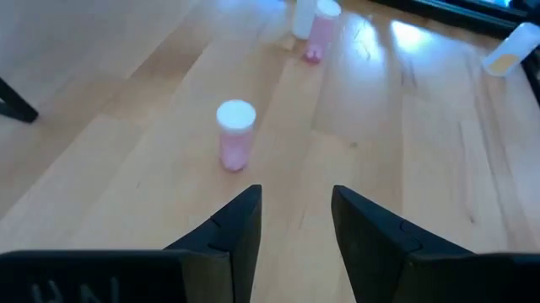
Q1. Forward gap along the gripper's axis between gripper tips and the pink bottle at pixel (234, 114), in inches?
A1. 3.5 inches

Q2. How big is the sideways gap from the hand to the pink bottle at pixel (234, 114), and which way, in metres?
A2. left 0.036 metres

